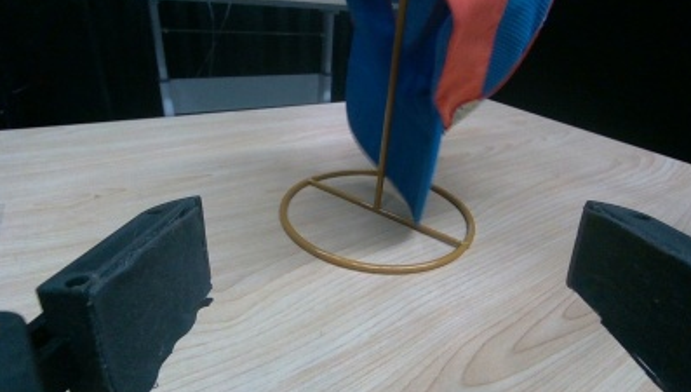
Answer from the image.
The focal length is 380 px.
What depth does the camera see the hanging cap at column 418, row 96 at in centimetres?

25.2

The spot at column 103, row 131 and the spot at column 364, row 91: which is further from the camera?

spot at column 103, row 131

I'd like the distance from the camera to the spot at column 369, row 112. In centimetres, please.

30.6

Does the gap between the lens and the spot at column 239, row 199 exceed 73 cm? Yes or no?

no

Would you say the spot at column 157, row 16 or the spot at column 465, row 135 is farther from the camera?

spot at column 157, row 16

Tell me the distance from the viewpoint to the spot at column 618, row 263. In centimetres, please.

7.1

